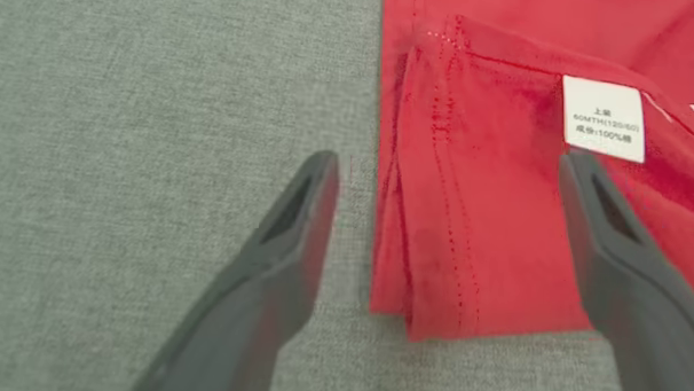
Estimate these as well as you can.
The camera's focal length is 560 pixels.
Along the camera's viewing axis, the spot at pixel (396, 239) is 161 millimetres out.
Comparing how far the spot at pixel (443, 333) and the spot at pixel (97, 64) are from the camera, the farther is the spot at pixel (97, 64).
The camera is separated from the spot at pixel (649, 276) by 70 millimetres.
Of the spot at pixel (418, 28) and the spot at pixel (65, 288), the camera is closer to the spot at pixel (65, 288).
